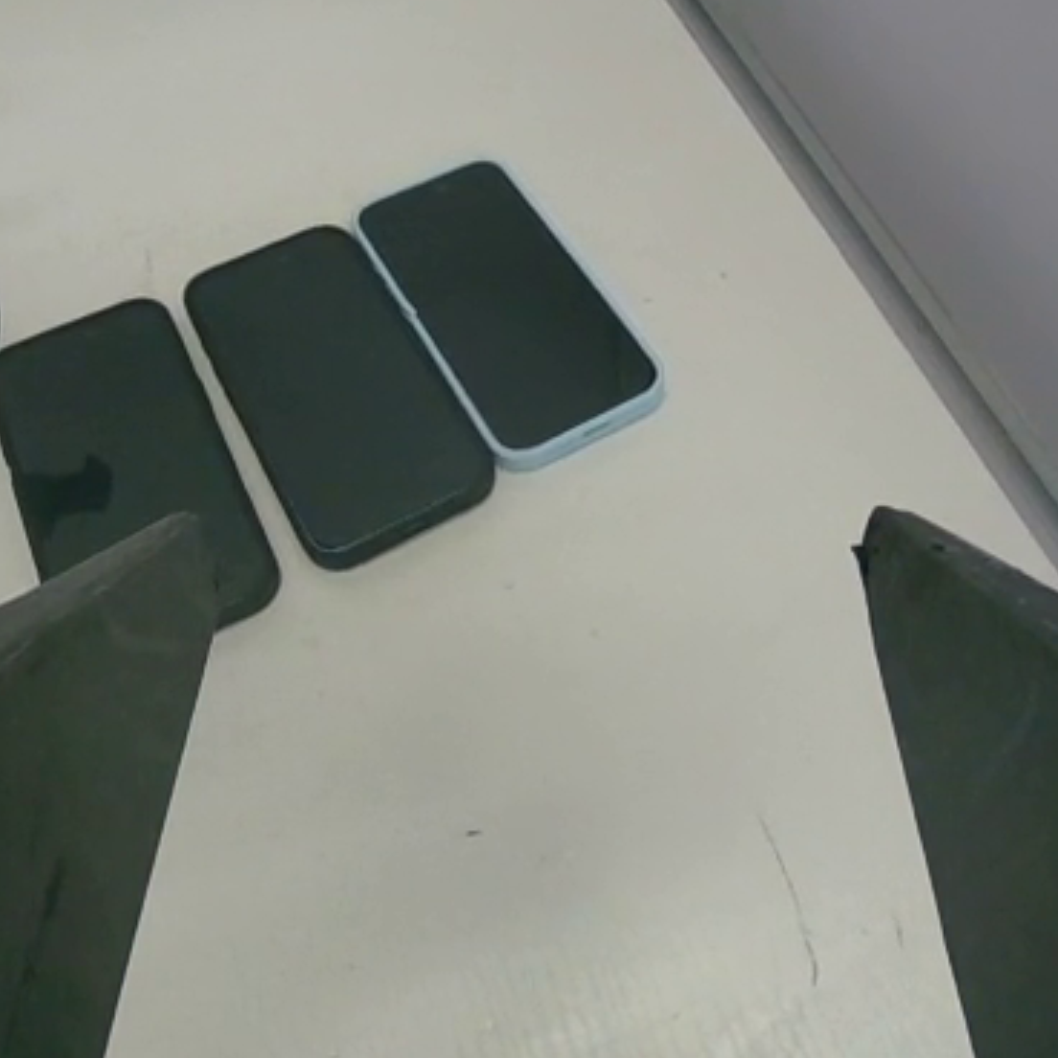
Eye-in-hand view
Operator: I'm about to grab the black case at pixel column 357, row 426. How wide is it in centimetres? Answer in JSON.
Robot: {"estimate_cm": 8}
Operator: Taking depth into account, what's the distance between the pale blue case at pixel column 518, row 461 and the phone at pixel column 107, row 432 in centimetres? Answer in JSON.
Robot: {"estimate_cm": 15}
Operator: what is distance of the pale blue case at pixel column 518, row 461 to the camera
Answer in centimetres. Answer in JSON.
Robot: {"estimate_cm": 41}
